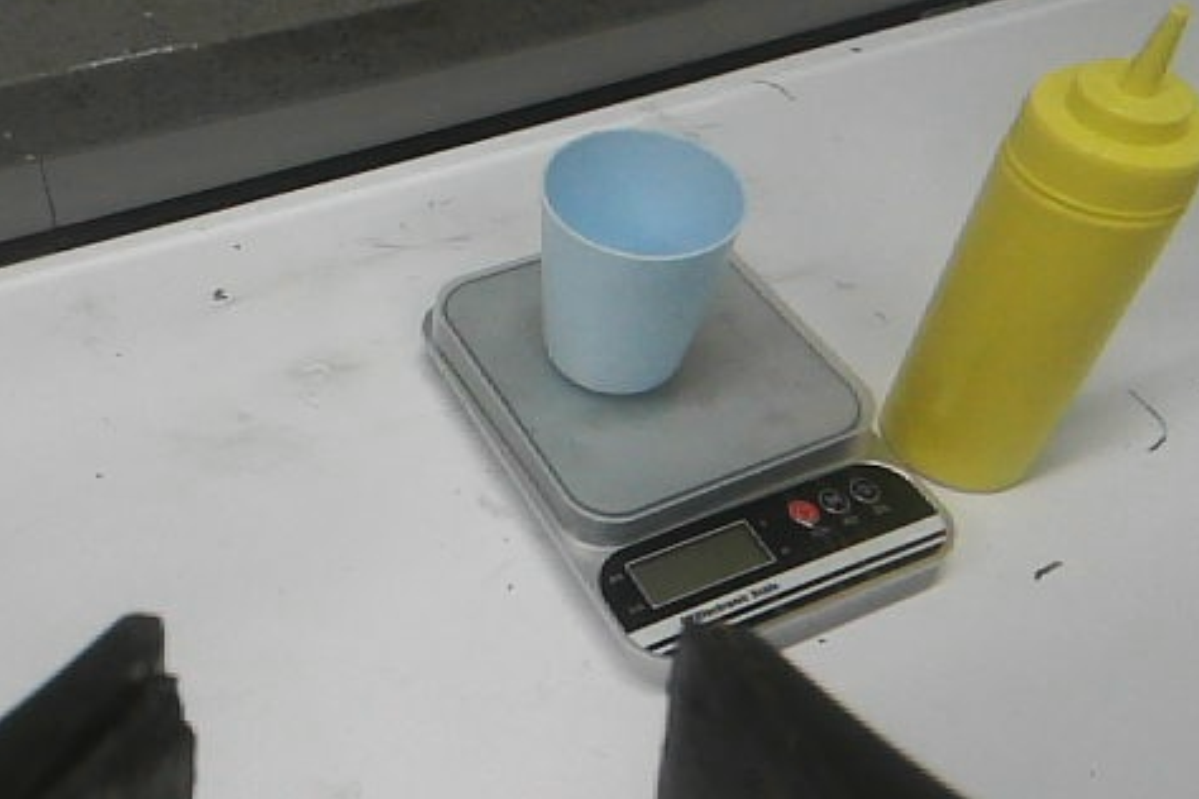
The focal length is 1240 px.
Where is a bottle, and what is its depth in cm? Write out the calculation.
Position in the image: (1048, 289)
Endpoints: (980, 197), (1136, 292)
Apparent span = √((1136 - 980)² + (292 - 197)²) = 183 px
Physical span ≈ 6.4 cm
Depth = focal length × physical span / apparent span = 1240 × 6.4 / 183 = 43.4 cm
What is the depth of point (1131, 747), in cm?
43.9
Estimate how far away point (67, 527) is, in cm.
48.9
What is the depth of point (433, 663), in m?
0.451
